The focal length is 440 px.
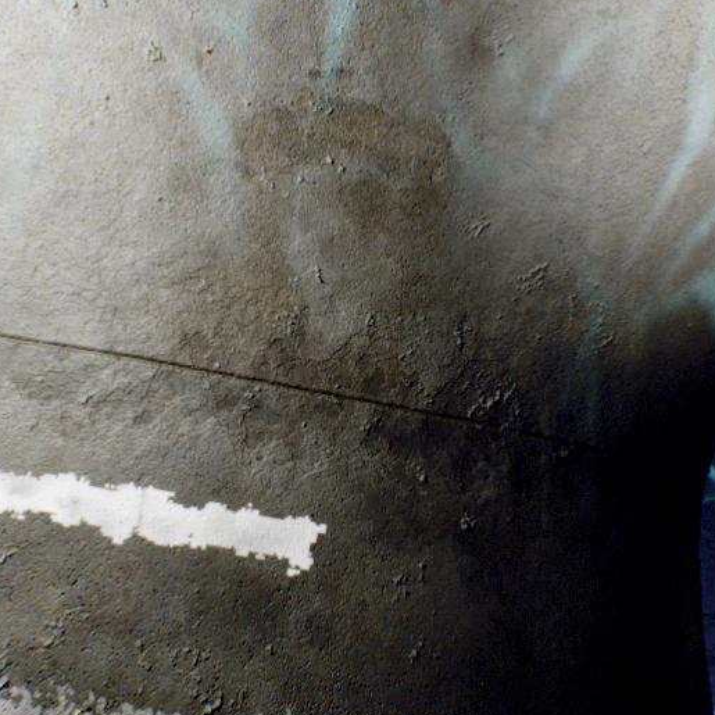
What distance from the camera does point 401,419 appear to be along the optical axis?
1.44 metres

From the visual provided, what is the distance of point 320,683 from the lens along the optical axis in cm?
111

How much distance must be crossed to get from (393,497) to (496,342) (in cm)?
63

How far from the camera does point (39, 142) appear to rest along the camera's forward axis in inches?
55.4

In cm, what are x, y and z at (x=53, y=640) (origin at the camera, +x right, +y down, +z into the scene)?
(-78, 73, 103)

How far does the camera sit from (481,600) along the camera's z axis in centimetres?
128

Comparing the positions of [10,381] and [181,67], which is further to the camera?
[181,67]

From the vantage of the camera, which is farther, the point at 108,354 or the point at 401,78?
the point at 401,78

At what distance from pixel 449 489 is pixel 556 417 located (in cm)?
46

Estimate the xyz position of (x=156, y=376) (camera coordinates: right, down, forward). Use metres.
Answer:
(-0.63, 0.06, 1.34)

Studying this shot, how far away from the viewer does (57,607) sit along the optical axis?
3.50ft

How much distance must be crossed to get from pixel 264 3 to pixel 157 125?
0.48m

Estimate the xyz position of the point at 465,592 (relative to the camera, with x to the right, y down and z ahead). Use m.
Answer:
(0.32, 0.69, 1.29)

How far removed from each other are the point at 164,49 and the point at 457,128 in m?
0.95

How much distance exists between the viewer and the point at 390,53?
4.79 feet

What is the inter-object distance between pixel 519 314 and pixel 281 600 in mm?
1180

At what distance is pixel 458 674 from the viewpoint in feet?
3.90

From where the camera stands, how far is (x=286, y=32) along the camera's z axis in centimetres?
142

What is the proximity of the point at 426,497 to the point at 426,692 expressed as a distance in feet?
1.69

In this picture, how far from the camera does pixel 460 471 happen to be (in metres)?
1.42
